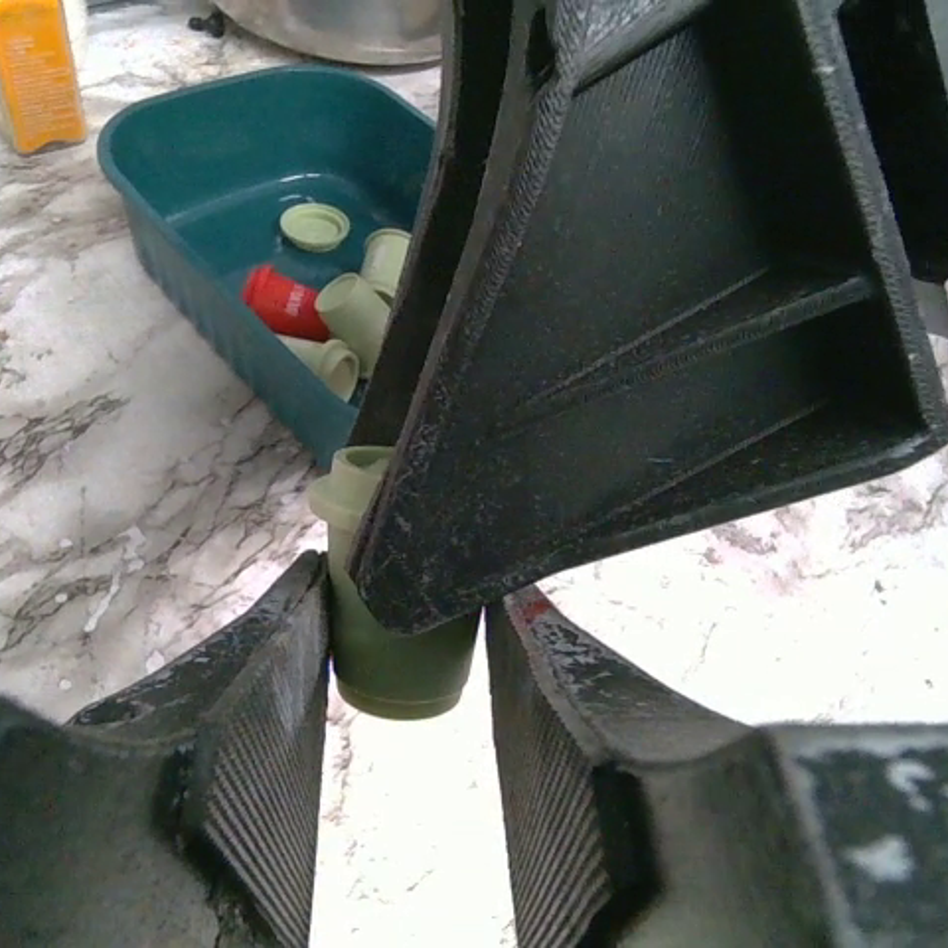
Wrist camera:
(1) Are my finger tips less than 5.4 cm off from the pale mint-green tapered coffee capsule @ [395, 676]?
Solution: yes
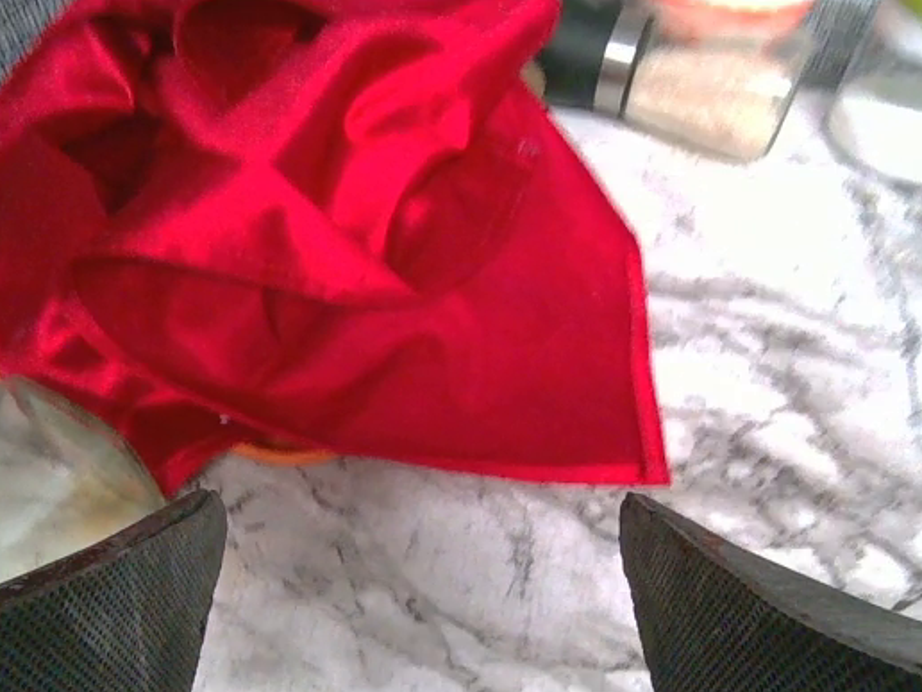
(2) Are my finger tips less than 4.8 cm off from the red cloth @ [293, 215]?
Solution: no
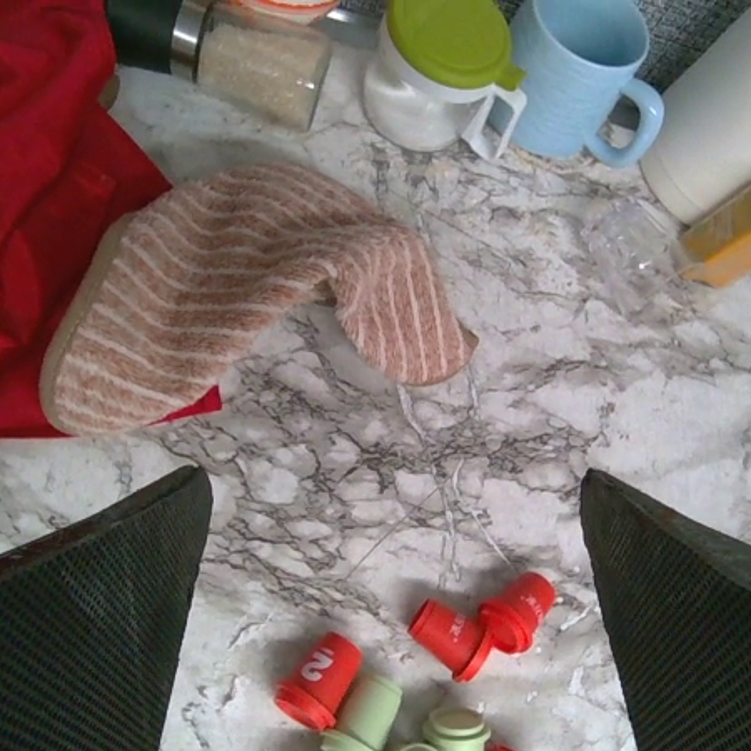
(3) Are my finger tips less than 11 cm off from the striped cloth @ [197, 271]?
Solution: no
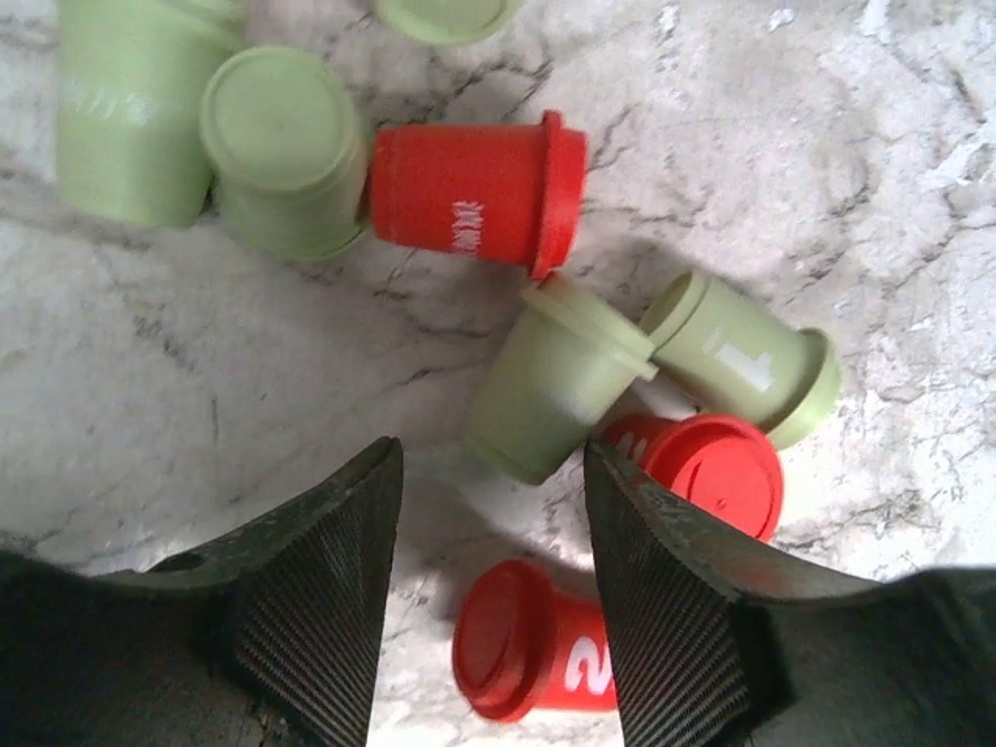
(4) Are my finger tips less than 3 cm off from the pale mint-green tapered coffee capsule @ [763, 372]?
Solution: no
